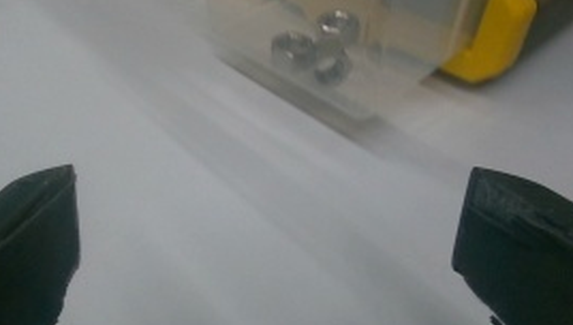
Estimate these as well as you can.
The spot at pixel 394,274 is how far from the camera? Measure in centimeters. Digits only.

18.8

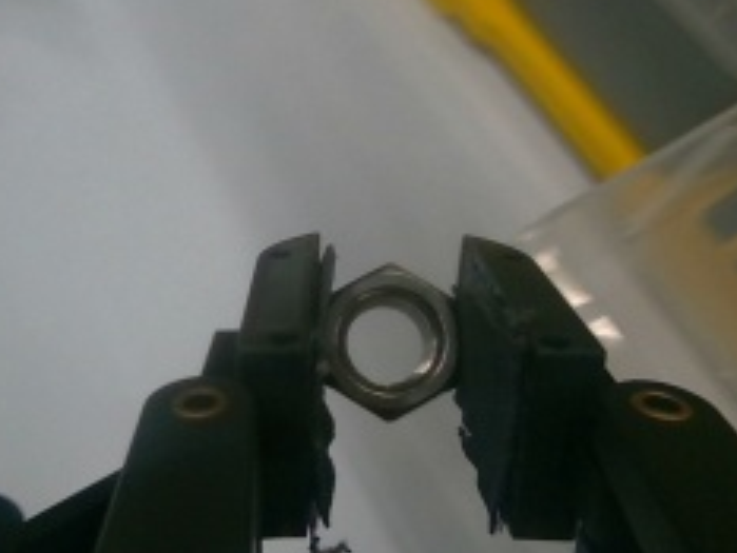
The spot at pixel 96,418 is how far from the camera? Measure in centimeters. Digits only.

23.4

